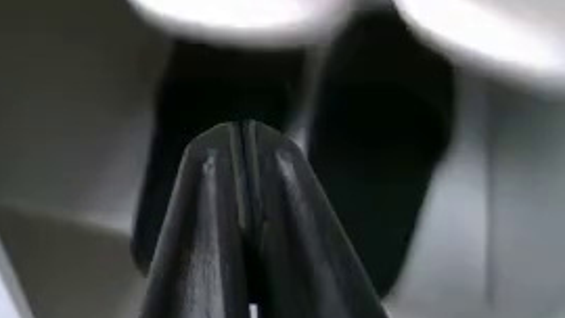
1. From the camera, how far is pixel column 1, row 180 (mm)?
Approximately 445 mm.
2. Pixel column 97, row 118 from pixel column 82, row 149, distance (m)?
Around 0.027 m.
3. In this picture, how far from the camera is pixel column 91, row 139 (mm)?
Its depth is about 466 mm.
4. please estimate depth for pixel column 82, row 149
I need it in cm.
Estimated at 46.0 cm.
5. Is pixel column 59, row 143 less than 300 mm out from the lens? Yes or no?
no
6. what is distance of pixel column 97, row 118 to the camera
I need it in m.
Looks like 0.474 m.
